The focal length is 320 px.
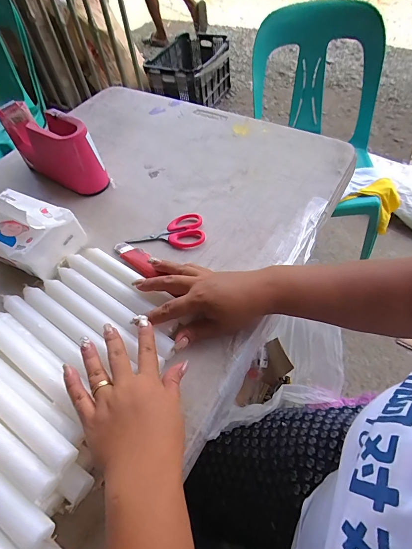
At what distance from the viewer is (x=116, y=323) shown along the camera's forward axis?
1.250 feet

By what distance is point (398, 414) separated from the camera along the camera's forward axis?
204 millimetres

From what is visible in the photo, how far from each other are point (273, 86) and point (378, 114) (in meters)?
0.745

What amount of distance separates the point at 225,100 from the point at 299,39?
4.403ft

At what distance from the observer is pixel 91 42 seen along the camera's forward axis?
5.716 ft

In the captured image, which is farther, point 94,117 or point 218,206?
point 94,117

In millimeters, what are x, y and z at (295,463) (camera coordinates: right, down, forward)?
(112, 235, 393)

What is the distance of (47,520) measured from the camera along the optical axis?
242mm

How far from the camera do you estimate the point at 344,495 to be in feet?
0.672

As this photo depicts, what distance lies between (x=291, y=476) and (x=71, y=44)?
212.5 cm

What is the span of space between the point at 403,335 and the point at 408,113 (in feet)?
7.262

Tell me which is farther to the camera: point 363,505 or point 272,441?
point 272,441

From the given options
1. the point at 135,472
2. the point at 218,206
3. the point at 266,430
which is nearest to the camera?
the point at 135,472

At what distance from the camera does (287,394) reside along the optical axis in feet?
1.750

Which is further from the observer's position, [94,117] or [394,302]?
[94,117]

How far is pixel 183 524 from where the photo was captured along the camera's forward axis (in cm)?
22.8

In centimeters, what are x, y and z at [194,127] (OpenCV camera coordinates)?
(-2.1, -28.8, 63.8)

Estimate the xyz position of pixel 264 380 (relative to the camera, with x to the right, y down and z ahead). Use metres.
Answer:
(0.126, 0.229, 0.686)

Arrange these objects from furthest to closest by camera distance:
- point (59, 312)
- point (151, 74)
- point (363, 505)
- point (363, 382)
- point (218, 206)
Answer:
point (151, 74)
point (363, 382)
point (218, 206)
point (59, 312)
point (363, 505)

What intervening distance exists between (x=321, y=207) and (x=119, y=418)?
0.398m

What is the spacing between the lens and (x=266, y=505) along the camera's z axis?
401 mm

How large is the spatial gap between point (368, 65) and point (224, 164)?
733 millimetres

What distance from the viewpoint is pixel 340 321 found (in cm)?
36.2
